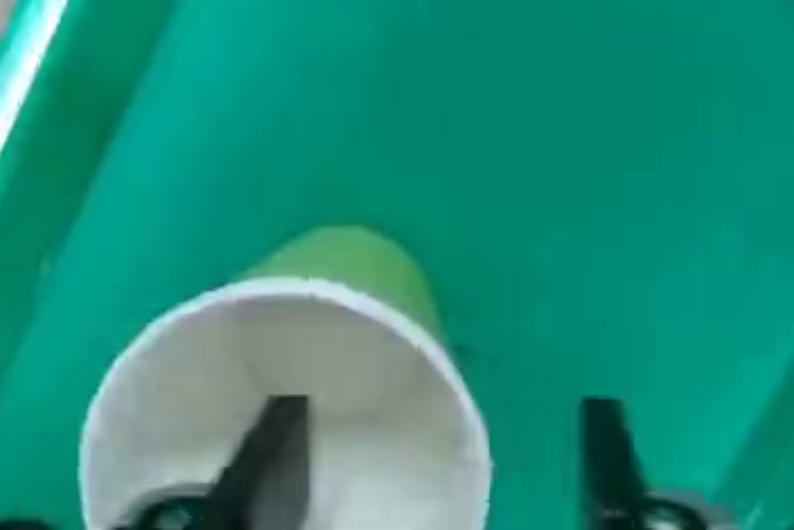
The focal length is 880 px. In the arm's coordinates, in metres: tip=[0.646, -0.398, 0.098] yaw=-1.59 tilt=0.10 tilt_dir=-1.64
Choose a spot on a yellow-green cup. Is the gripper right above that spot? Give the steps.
Yellow-green cup: pixel (368, 380)
Going straight down, the gripper lands at: (446, 424)
Gap right in the picture ≈ -0.018 m
Gap up in the picture ≈ -0.011 m (measured parallel to the ground, though from here the point appears above the landing spot)
Picture right, in the arm's axes = (cos(yaw), sin(yaw)) = (cos(-1.59), sin(-1.59)) = (-0.019, -1.000)
Picture up, in the arm's axes = (-sin(yaw), cos(yaw)) = (1.000, -0.019)
Move = gap right × picture right + gap up × picture up = -0.018 × (-0.019, -1.000) + (-0.011) × (1.000, -0.019) = (-0.011, 0.018) m
Goal = tip + move = (0.646, -0.398) + (-0.011, 0.018) = (0.635, -0.380) m
Length of the move = √((-0.011)² + 0.018²) = 0.021 m
Lined up (within 0.02 m)? 0.021 ≥ 0.02, so no
